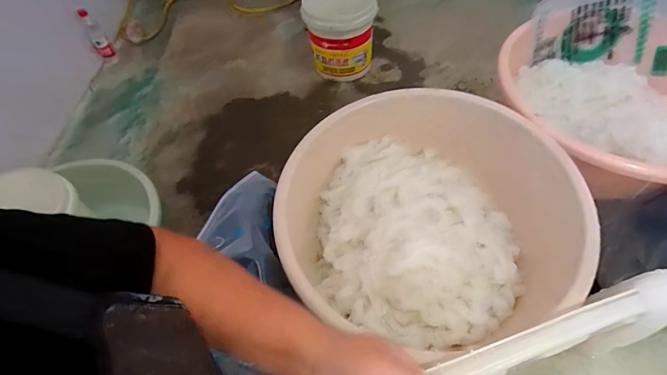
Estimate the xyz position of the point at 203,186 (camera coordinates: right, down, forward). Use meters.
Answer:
(-0.405, -0.002, 1.116)

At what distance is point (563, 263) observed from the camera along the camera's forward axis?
0.485 m

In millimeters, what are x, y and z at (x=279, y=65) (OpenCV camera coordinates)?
(-226, -510, 1497)

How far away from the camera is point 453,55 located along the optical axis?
144.5 centimetres

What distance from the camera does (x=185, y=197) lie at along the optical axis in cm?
110.5

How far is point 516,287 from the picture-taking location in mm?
557

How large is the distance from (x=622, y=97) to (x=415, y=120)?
0.429 metres

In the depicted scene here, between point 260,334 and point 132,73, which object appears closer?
point 260,334

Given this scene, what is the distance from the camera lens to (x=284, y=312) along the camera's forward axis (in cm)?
32.2

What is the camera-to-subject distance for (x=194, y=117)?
1.306 meters

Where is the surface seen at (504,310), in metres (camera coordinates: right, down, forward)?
(0.269, 0.193, 0.533)

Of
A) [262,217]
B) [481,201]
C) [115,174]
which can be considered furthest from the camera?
[115,174]

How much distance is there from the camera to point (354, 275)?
1.746 ft

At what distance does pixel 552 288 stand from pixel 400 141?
1.213 ft

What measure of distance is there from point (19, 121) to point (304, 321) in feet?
4.359

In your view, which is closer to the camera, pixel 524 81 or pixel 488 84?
pixel 524 81

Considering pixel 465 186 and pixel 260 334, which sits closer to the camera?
pixel 260 334

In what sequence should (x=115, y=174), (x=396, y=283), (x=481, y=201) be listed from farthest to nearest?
(x=115, y=174) > (x=481, y=201) > (x=396, y=283)

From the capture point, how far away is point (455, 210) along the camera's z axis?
60.6cm

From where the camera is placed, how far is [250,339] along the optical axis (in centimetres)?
31.6

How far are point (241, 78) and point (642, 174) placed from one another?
132.3 centimetres

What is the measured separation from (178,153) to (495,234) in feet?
3.309

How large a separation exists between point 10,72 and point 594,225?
4.980 ft
